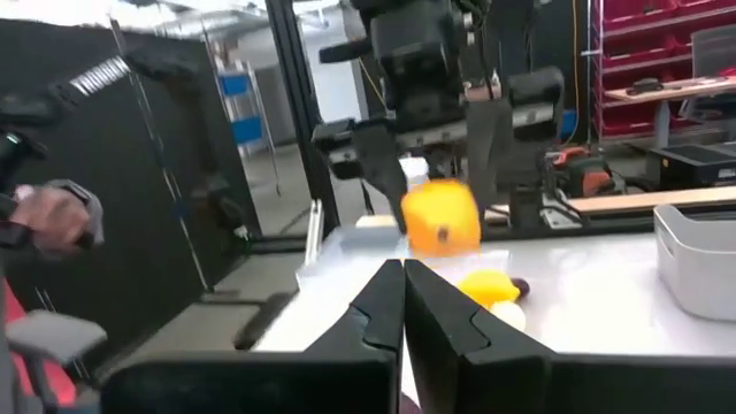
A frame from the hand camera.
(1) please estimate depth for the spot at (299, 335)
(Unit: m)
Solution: That's 0.479 m.
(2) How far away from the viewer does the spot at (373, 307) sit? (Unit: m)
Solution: Somewhere near 0.073 m.
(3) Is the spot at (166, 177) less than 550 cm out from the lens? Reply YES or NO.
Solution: YES
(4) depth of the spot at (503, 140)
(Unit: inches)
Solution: About 10.0 in.
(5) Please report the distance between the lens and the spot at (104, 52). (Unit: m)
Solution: It's roughly 1.999 m from the lens.
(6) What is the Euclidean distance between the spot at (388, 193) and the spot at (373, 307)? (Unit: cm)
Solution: Straight line: 19.2 cm.
